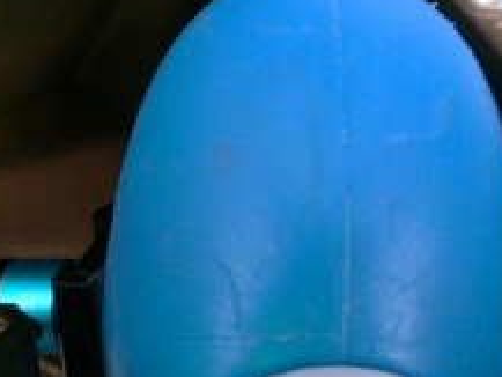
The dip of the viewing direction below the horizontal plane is 70 deg.
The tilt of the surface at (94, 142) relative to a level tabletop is 89 deg.
